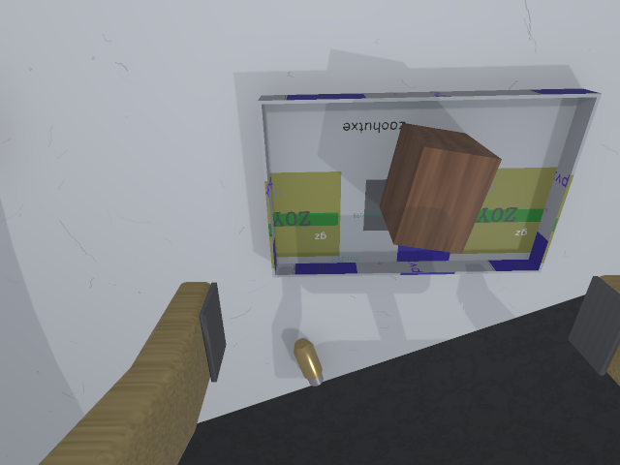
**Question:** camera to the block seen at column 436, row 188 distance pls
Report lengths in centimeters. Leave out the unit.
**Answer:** 20.8

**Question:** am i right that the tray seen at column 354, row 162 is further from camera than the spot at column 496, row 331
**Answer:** No

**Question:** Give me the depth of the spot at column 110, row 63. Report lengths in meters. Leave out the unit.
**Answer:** 0.228

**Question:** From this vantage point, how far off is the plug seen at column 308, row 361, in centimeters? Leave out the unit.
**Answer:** 32.8

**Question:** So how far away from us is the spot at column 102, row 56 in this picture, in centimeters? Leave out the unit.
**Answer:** 22.6

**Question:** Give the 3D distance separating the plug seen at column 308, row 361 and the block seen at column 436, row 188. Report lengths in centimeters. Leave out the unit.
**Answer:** 19.5

